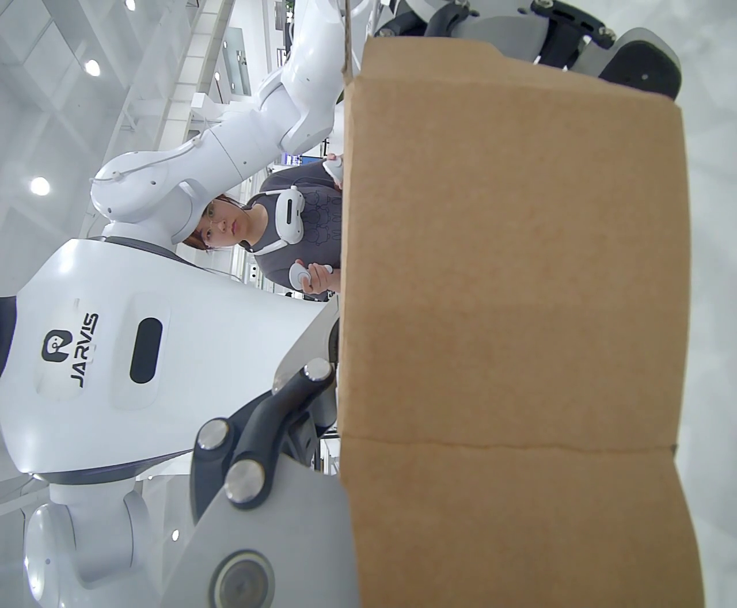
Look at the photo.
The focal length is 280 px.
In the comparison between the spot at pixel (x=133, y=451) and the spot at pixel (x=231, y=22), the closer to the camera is the spot at pixel (x=133, y=451).
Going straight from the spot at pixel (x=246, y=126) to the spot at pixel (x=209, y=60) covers 649.6 centimeters.
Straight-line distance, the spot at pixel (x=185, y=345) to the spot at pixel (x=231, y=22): 727.4 centimeters.
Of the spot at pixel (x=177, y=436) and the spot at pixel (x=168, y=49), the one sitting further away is the spot at pixel (x=168, y=49).
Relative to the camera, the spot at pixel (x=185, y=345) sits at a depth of 31.6 centimeters.
